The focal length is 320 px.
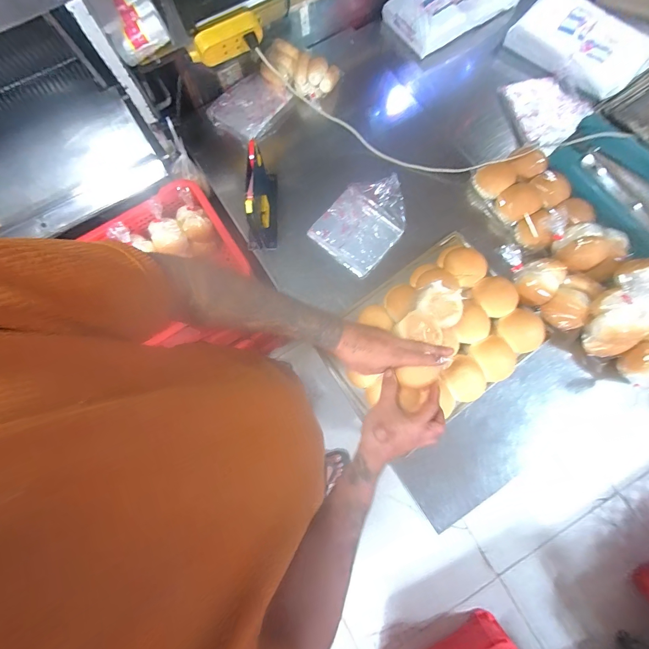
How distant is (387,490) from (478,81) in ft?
4.866

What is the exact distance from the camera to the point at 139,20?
63.6cm

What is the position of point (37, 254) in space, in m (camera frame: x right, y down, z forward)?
(-0.223, -0.054, 0.250)

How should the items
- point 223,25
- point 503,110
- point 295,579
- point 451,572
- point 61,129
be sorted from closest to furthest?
1. point 295,579
2. point 223,25
3. point 61,129
4. point 503,110
5. point 451,572

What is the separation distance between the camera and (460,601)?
4.057 ft

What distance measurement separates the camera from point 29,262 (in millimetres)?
241

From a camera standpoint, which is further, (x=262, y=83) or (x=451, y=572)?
(x=451, y=572)

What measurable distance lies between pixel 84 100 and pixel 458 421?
1161 mm

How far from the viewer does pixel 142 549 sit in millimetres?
204

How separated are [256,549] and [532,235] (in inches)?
32.66

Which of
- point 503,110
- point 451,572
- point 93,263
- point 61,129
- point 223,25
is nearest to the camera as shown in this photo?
point 93,263

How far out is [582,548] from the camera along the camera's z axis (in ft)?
4.163

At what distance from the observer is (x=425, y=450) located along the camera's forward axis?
0.711 metres

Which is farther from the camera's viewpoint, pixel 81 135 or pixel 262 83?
pixel 262 83

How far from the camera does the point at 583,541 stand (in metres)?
1.271

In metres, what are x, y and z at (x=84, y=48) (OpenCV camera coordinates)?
(-0.504, -0.579, 0.676)

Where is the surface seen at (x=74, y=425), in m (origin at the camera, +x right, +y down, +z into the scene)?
(-0.161, 0.065, 0.207)

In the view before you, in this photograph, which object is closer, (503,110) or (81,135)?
(81,135)

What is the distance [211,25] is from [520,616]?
209.3cm

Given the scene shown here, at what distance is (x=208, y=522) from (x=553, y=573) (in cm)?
162.4

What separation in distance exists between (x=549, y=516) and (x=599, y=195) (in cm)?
132.2

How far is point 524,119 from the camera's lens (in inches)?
33.06

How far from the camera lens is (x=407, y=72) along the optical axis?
0.941 m
